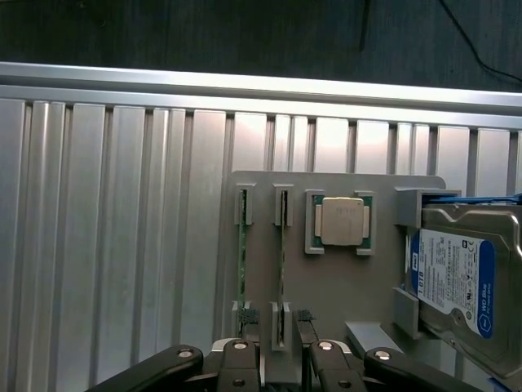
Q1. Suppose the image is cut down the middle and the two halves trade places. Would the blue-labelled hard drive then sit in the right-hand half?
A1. no

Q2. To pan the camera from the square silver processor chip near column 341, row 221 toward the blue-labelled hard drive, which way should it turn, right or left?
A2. right

